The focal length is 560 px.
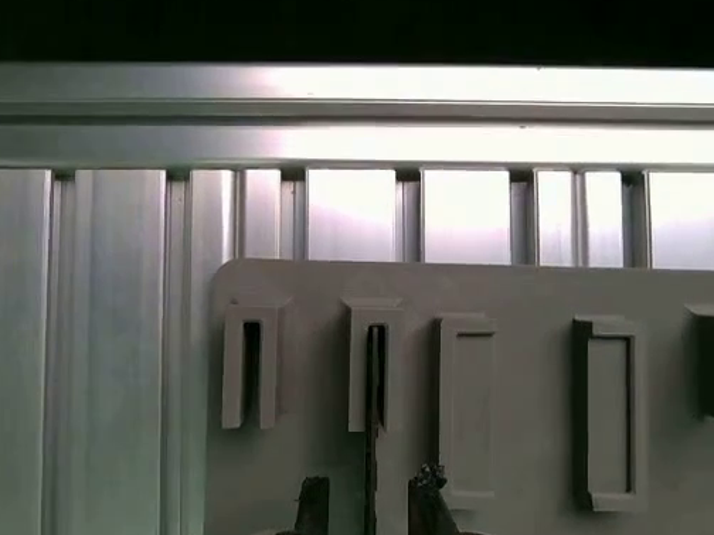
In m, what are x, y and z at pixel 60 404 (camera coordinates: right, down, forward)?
(-0.099, 0.046, 0.182)

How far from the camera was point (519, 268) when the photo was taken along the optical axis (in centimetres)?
19.0

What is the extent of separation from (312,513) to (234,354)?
0.172 feet

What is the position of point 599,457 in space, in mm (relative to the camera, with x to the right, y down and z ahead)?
(76, 60, 179)

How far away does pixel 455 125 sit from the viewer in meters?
0.197

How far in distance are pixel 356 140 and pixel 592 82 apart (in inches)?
3.39

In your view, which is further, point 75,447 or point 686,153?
point 686,153

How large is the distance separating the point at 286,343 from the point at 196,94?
9.0 centimetres

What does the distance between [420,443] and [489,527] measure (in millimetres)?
35

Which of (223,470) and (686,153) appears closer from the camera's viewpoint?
(223,470)

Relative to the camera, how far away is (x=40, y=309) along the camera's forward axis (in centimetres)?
18.3

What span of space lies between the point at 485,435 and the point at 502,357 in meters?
0.026

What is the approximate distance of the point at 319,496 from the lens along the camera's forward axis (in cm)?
13.5

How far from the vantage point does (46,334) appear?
0.600ft

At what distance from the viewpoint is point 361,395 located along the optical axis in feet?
0.567

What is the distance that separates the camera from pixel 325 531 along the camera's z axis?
0.116 meters

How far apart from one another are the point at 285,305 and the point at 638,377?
11.4 cm

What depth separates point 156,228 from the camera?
18.7 cm

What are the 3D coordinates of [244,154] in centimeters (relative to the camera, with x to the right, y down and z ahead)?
(-3.9, -3.9, 19.0)

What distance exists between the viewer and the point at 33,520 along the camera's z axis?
0.593 feet
